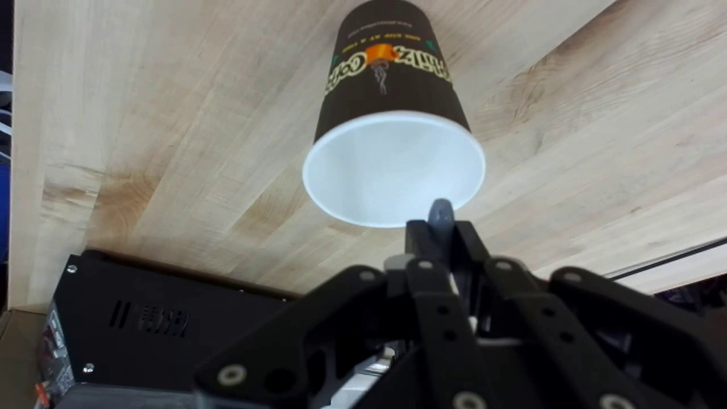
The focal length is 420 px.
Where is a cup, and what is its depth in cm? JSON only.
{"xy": [375, 163], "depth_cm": 24.2}
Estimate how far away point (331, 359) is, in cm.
10.6
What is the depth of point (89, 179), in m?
0.376
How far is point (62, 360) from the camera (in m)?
0.453
